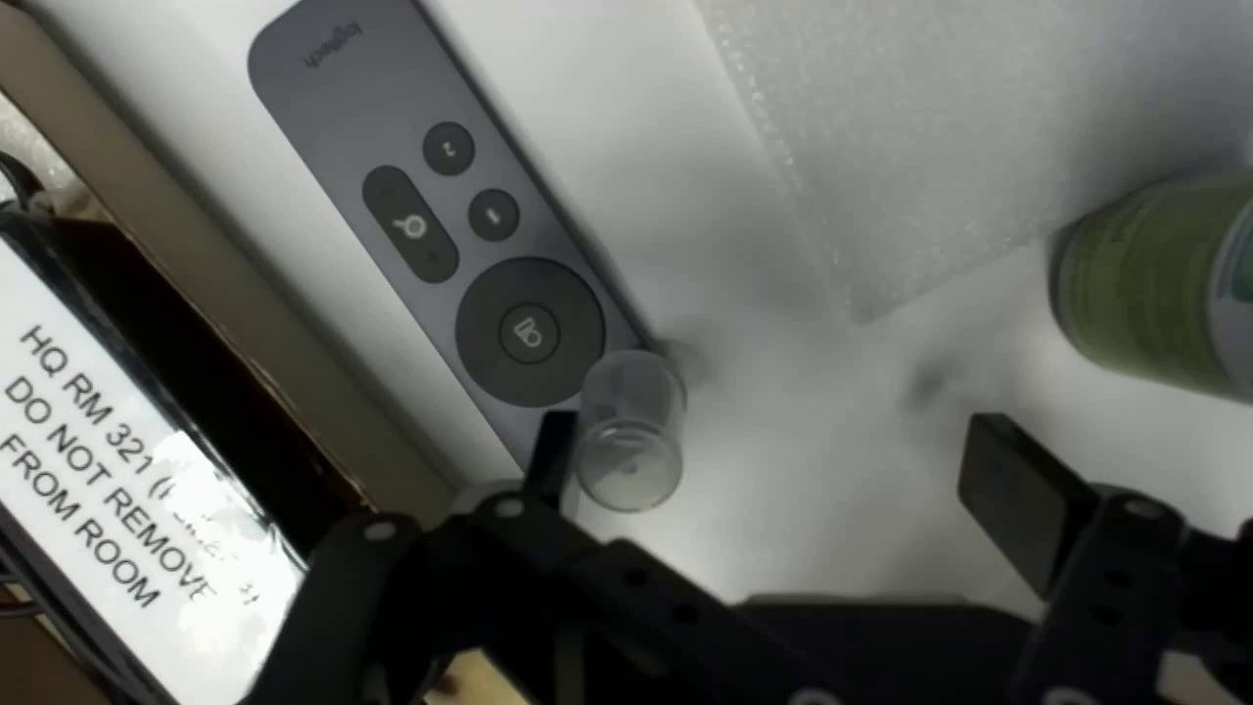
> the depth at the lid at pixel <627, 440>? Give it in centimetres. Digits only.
14.4
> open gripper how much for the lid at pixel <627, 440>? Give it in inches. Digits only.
0.8
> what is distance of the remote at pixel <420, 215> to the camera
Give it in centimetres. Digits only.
18.1
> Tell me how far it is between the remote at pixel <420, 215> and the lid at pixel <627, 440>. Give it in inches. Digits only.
3.3
